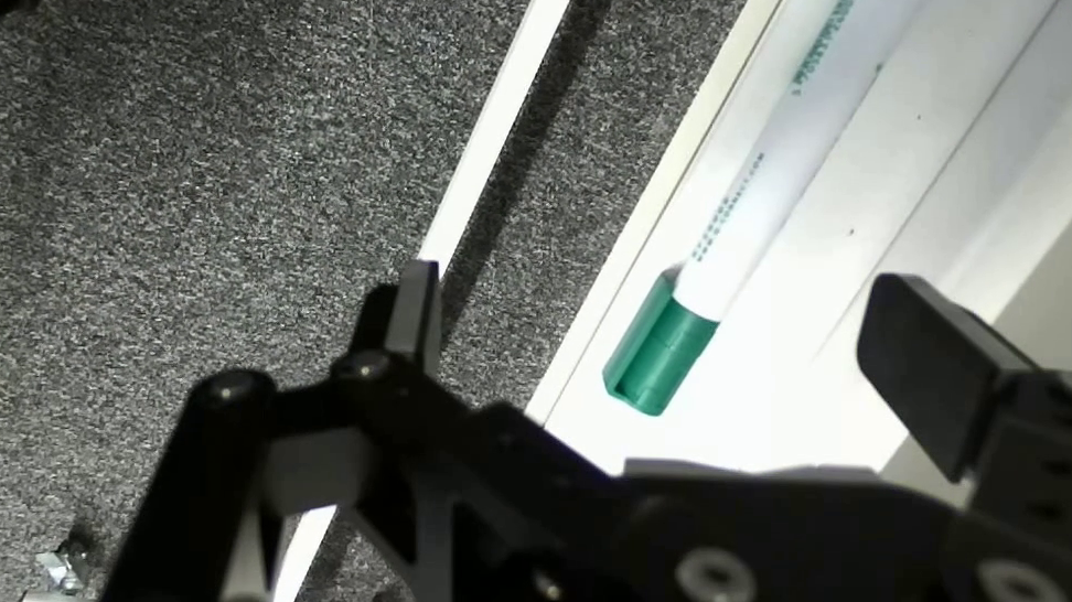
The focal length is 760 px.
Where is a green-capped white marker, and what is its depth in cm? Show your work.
Location: (791, 129)
Edge pixels: (760, 137), (815, 171)
Apparent size = sqrt((815 - 760)^2 + (171 - 137)^2) = 65 px
True size ≈ 1.6 cm
Distance = focal length * true size / apparent size = 760 * 1.6 / 65 = 18.7 cm
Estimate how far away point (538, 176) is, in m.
0.911
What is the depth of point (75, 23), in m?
0.765
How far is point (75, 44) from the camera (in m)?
0.773
